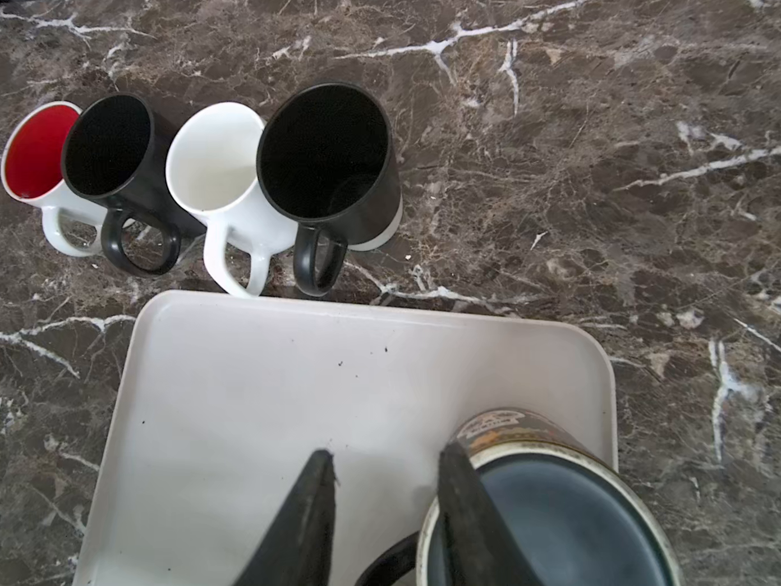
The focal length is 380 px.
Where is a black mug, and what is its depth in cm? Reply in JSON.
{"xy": [326, 154], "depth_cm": 29.2}
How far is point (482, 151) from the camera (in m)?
0.319
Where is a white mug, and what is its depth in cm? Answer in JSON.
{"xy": [214, 184], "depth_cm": 30.1}
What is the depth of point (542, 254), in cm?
28.9
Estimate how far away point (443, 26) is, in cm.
35.8
